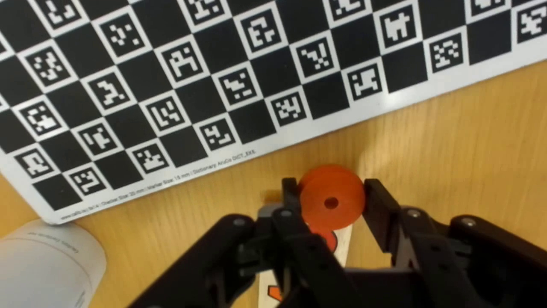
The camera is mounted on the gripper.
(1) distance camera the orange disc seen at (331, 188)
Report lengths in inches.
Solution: From the viewpoint of this photo, the orange disc seen at (331, 188) is 6.2 in away.
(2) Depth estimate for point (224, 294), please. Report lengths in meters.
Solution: From the viewpoint of this photo, point (224, 294) is 0.103 m away.
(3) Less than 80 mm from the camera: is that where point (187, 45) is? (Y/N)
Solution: N
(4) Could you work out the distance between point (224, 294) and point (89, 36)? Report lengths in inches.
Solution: The estimated distance from point (89, 36) to point (224, 294) is 5.0 in.
